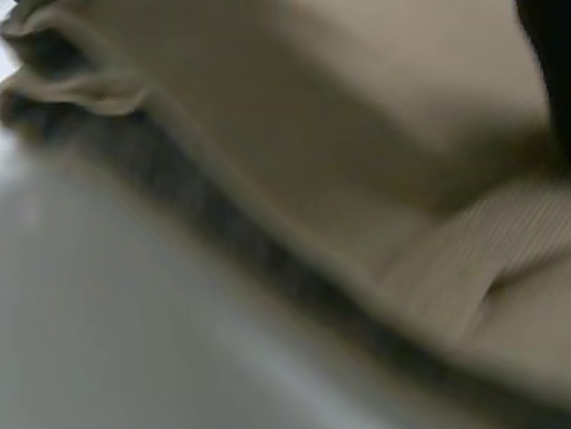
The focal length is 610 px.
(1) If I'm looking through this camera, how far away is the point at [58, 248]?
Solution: approx. 27.8cm
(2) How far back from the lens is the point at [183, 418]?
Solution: approx. 21.9cm
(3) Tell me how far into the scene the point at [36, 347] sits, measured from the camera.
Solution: approx. 23.8cm
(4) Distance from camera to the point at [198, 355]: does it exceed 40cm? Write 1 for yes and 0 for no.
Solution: 0
